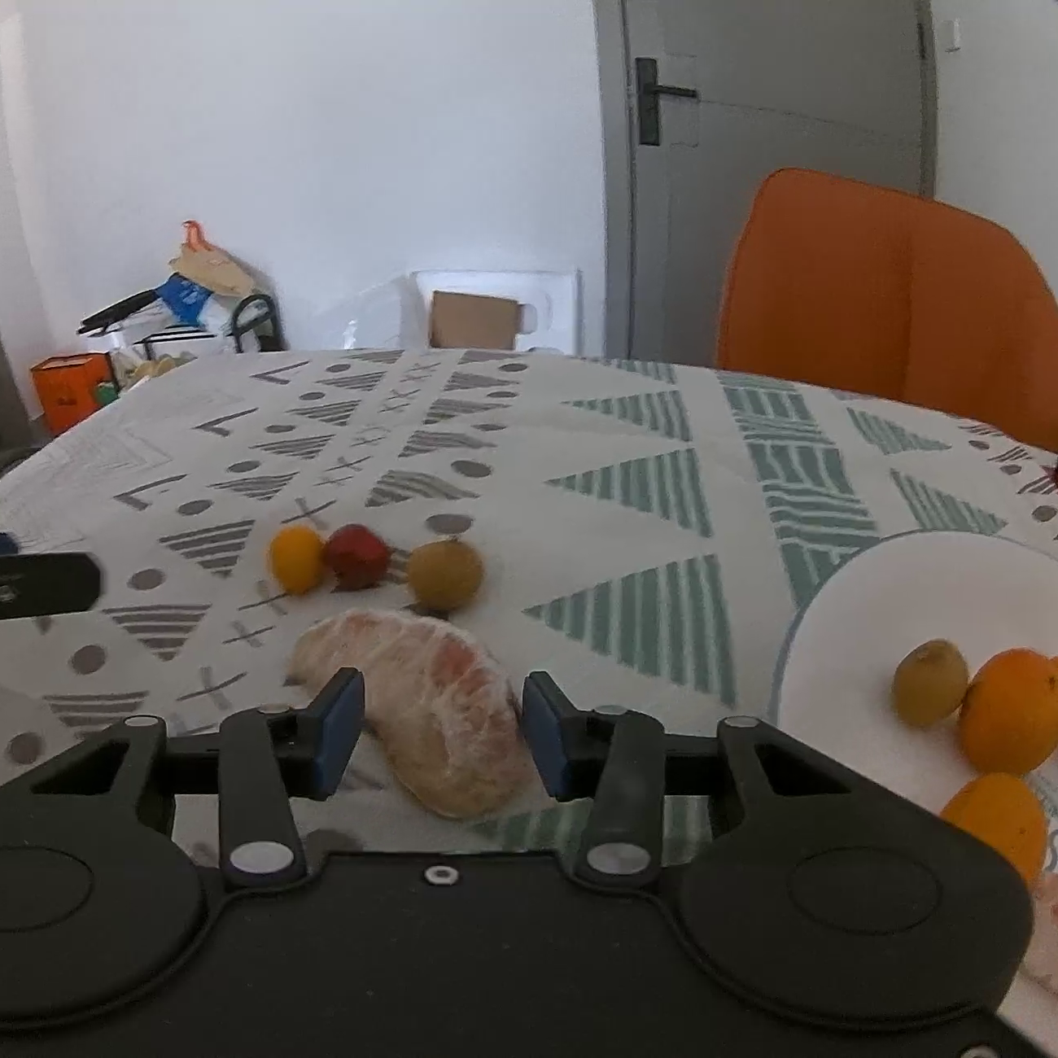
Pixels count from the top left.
the red fruit at pixel [357, 556] span across (cm):
2.3
the brownish round fruit at pixel [445, 574] z distance from camera (cm):
20.9
the red fruit at pixel [357, 556]/the peeled citrus segment at pixel [425, 701] farther from lens:
red fruit
farther object (the white plate at pixel [913, 587] | the small orange fruit at pixel [296, 558]):
small orange fruit
